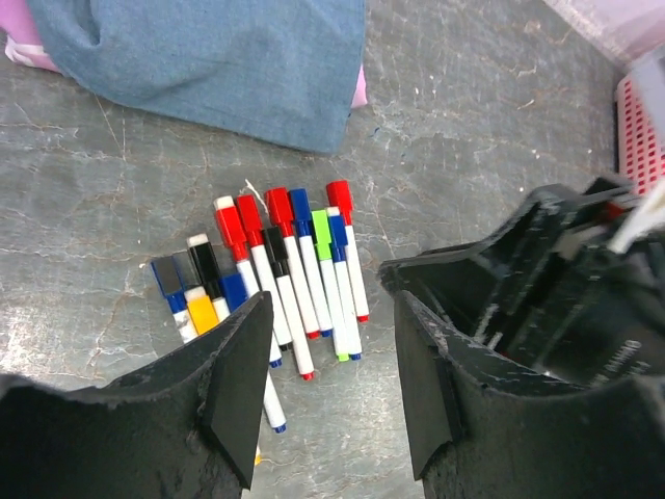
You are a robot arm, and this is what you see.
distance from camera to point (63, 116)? about 22.9 cm
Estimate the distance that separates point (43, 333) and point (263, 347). about 15.7 cm
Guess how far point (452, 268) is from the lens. about 19.6 cm
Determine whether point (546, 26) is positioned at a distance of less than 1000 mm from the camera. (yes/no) yes
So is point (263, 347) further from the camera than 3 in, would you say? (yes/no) yes
